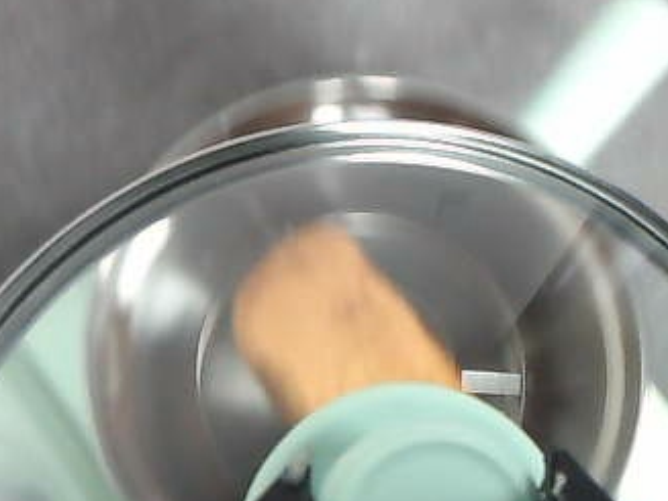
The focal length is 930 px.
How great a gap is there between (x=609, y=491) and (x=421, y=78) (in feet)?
0.821

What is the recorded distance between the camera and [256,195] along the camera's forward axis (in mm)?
188

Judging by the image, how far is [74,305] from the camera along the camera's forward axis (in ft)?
0.600

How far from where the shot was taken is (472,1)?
0.452 metres

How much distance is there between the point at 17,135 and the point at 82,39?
54mm

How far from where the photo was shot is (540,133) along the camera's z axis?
30.3 cm

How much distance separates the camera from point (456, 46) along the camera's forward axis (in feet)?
1.459

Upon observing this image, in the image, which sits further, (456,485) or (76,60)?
(76,60)

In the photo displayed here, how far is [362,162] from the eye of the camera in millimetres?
180

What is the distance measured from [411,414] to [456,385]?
0.517ft

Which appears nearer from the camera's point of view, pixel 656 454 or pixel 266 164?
pixel 266 164

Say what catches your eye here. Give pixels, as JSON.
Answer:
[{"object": "clear glass lid", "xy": [150, 391]}]

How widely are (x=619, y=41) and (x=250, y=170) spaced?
7.29 inches

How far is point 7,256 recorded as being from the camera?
1.339 ft

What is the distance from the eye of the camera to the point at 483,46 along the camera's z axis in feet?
1.461

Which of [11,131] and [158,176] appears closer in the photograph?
[158,176]

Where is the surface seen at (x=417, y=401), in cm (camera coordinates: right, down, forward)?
(1.1, 2.0, 11.9)

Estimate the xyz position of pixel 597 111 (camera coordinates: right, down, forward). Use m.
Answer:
(0.089, -0.047, 0.309)
